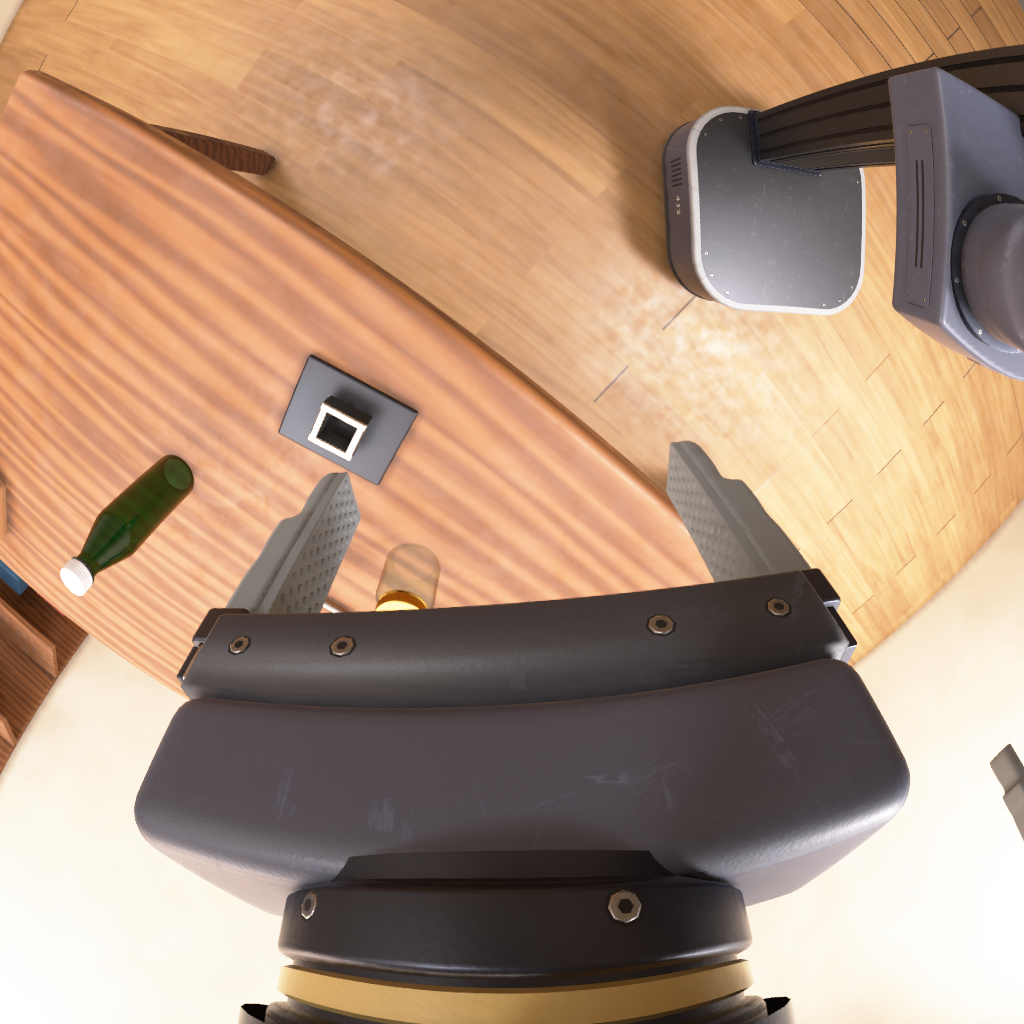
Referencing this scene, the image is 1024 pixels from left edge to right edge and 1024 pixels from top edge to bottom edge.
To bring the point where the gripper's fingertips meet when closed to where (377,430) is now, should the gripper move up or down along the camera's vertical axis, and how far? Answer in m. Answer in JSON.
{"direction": "up", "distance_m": 0.074}

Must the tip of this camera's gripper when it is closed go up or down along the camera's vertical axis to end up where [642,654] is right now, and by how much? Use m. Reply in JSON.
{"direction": "down", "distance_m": 0.031}

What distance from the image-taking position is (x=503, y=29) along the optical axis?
2.468 feet

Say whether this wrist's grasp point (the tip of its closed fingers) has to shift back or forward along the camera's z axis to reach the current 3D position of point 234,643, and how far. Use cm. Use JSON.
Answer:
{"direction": "back", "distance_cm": 9.1}

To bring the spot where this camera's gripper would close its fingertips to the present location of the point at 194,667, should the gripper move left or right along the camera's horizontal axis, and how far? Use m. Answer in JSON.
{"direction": "left", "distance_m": 0.055}

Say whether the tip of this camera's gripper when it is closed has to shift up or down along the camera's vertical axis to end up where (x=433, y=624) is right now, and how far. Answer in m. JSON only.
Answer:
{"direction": "down", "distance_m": 0.029}

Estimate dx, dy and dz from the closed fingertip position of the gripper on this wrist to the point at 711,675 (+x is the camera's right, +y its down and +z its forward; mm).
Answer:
(29, 34, -102)

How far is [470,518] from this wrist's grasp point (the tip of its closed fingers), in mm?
388

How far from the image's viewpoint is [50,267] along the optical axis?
345mm

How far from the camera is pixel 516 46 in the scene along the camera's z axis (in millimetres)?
781

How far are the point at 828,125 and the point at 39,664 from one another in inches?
119.29

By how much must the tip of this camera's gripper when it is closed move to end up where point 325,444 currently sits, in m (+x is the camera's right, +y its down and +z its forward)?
(-0.188, -0.058, 0.296)

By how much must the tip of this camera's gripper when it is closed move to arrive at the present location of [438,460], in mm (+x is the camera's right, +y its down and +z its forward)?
(-78, -44, 346)

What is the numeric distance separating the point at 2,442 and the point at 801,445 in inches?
78.82

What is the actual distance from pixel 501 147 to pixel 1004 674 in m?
2.791

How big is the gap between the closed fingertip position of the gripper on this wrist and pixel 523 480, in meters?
0.361

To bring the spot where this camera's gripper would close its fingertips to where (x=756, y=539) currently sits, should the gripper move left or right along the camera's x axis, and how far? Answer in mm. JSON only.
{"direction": "right", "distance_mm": 59}

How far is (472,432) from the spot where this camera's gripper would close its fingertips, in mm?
340

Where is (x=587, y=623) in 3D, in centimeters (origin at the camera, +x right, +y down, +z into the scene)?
(1.2, 1.7, 7.2)

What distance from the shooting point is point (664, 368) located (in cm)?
124.6
